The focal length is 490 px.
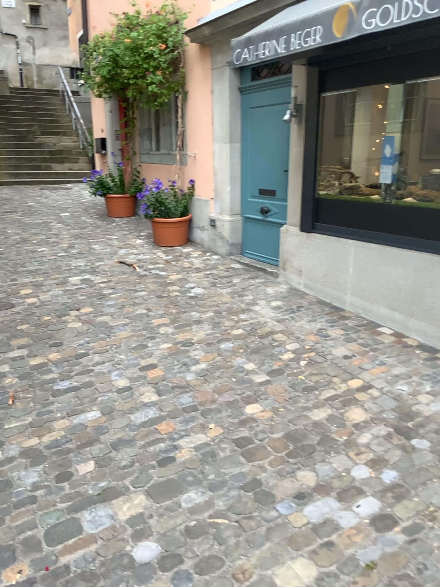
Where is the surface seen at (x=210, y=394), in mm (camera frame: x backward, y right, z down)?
(-2840, -48, 626)

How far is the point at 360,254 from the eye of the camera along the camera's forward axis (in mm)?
3904

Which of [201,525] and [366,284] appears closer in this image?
[201,525]

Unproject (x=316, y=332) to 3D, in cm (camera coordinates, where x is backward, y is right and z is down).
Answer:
(-363, 72, 34)

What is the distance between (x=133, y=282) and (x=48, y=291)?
0.78 m

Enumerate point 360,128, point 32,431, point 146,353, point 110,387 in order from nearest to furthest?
point 32,431, point 110,387, point 146,353, point 360,128

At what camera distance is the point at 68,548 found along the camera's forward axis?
1.82 m

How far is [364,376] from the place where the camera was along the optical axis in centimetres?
302

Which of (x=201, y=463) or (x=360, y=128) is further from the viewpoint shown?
(x=360, y=128)

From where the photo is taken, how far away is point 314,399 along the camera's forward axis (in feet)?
9.12

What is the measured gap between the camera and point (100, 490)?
6.91 ft

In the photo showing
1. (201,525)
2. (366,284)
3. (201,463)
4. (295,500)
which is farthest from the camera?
(366,284)

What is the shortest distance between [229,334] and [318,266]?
1.22 metres

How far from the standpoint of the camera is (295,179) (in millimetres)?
4445

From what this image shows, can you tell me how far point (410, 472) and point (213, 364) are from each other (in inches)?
53.7

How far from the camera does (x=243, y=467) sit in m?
2.24

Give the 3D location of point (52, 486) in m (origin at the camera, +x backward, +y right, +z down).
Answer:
(-2.13, -0.73, 0.87)

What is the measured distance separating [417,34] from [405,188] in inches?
54.3

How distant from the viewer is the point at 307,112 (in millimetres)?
4215

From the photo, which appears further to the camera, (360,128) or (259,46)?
(360,128)

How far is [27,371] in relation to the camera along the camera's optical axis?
3066mm

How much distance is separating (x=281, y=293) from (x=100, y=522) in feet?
9.34

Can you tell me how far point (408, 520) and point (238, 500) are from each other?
2.24 feet
